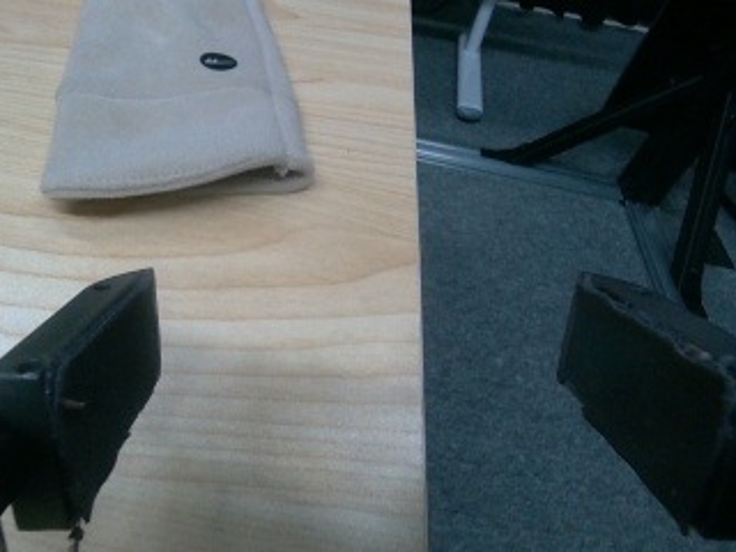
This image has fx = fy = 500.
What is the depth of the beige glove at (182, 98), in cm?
18.5
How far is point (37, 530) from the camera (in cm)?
6.6
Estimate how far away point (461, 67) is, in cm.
149.8
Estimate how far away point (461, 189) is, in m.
1.165
